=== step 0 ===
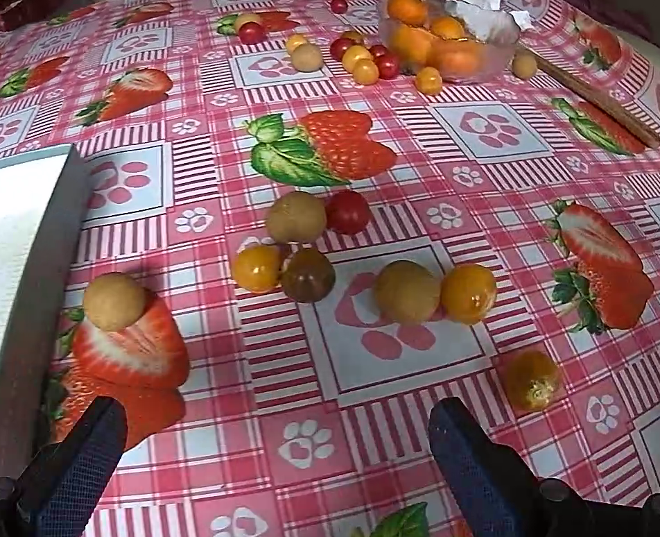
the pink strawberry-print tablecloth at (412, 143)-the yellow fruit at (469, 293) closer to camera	The yellow fruit.
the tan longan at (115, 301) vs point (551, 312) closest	The tan longan at (115, 301).
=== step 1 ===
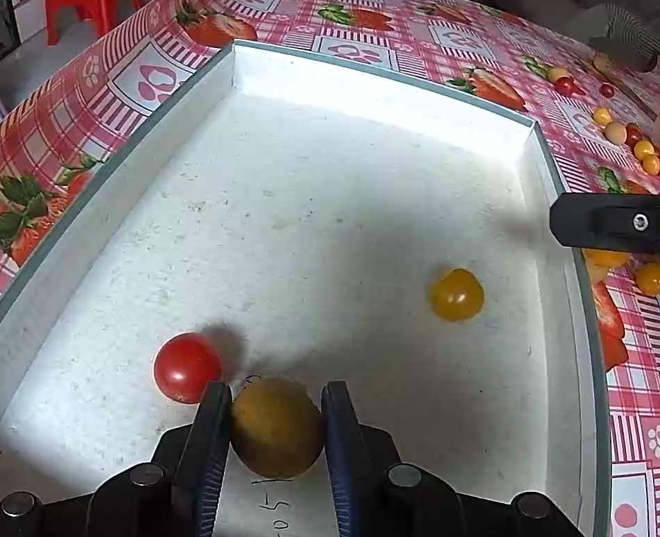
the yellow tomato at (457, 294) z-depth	6 inches.
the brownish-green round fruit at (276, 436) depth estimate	4 inches.
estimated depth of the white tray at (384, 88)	10 inches.
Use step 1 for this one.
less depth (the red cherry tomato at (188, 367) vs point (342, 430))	Point (342, 430).
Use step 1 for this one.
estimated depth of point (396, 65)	14 inches.
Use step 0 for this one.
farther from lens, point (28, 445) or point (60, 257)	Point (60, 257).
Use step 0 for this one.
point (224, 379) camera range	6 inches.
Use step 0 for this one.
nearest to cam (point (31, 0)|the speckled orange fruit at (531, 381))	The speckled orange fruit at (531, 381).
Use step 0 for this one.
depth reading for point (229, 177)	9 inches.
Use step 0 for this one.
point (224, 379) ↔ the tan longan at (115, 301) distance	2 inches.
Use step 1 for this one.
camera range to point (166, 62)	11 inches.
